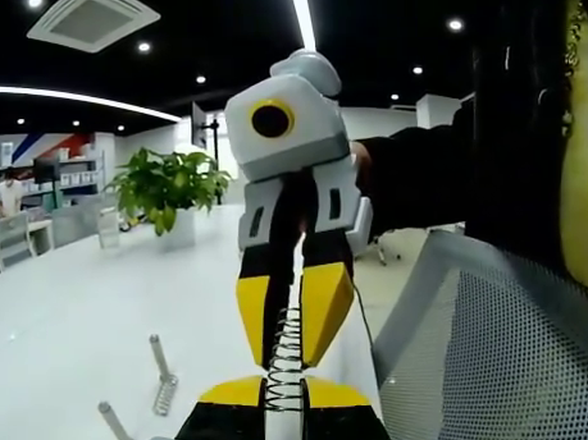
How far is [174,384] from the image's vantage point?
0.759ft

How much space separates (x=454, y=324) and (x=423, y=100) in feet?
17.033

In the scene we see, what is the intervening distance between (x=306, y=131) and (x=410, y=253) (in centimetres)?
372.3

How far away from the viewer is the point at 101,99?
11.601 ft

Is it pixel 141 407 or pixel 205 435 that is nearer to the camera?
pixel 205 435

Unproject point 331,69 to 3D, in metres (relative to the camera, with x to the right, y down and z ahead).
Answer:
(0.026, -0.107, 0.169)

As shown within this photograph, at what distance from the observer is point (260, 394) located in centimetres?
8.1

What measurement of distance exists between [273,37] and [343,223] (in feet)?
13.090

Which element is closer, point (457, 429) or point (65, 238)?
point (457, 429)

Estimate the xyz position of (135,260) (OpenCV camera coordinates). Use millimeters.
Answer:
(-463, 106, 687)

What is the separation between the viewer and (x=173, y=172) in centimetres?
73.0

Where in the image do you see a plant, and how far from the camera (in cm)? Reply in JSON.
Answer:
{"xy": [169, 184], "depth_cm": 71.9}

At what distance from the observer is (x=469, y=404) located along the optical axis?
0.140m

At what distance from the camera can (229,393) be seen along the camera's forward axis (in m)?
0.080

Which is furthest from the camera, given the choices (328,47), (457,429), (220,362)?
(328,47)

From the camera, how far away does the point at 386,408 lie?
237mm

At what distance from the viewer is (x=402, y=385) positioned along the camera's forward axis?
0.240 metres

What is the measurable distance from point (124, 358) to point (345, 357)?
0.926 feet
